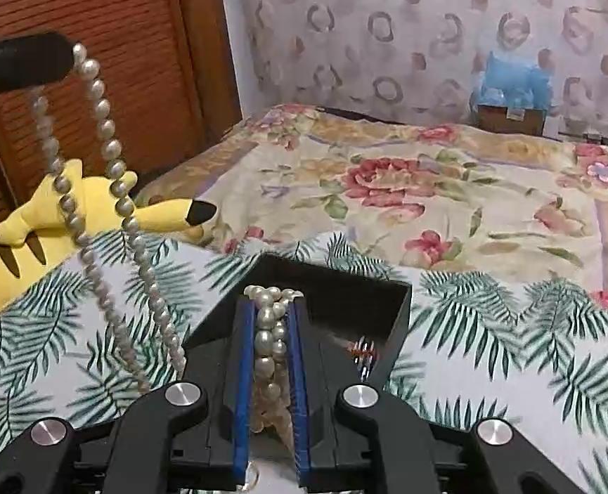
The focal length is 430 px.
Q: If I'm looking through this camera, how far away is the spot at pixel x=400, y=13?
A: roughly 178.5 centimeters
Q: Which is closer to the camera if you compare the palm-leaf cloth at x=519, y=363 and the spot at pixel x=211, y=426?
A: the spot at pixel x=211, y=426
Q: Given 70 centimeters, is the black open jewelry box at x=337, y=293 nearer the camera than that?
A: yes
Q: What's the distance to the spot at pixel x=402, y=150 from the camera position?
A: roughly 127.7 centimeters
